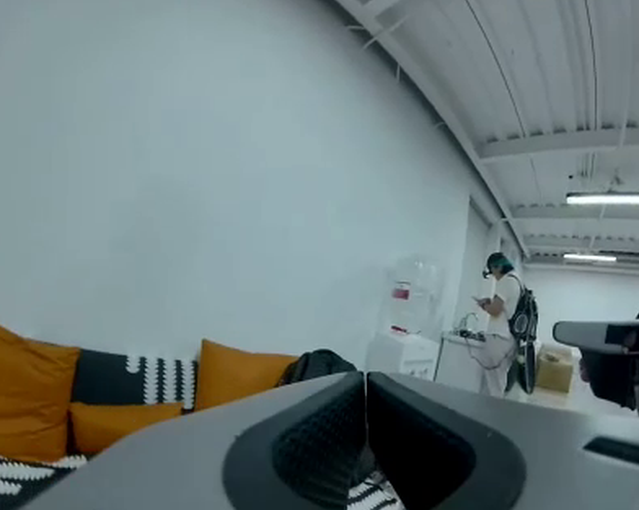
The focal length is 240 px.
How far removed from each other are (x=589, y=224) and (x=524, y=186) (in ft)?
4.679

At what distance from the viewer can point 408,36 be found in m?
1.215

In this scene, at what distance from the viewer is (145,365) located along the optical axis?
725mm

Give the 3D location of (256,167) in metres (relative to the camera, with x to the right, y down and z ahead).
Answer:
(-0.257, -0.350, 0.963)

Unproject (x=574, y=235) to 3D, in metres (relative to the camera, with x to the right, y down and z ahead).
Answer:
(4.123, -0.327, 2.734)

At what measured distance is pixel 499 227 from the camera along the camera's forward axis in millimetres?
3007

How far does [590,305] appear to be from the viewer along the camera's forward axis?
2.756 metres

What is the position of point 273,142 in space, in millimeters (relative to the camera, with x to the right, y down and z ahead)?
(-204, -470, 993)

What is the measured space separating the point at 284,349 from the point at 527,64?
226.5 cm

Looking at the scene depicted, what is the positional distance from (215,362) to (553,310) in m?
5.202

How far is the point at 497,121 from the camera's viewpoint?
5.310ft

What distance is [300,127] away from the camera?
1.063m

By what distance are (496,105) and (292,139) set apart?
5.608ft

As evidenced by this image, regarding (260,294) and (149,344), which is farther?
(260,294)

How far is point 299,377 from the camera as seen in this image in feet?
2.756

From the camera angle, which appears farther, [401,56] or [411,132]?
[411,132]

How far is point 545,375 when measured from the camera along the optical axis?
2.471 meters

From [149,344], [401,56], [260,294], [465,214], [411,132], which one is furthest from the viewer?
[465,214]

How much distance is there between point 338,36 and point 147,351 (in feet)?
5.702

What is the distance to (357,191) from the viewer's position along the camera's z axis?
1.292m

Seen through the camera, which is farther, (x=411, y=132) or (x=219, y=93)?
(x=411, y=132)

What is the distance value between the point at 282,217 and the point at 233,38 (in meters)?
0.803

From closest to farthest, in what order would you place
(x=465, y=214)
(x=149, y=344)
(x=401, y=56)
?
(x=149, y=344) → (x=401, y=56) → (x=465, y=214)
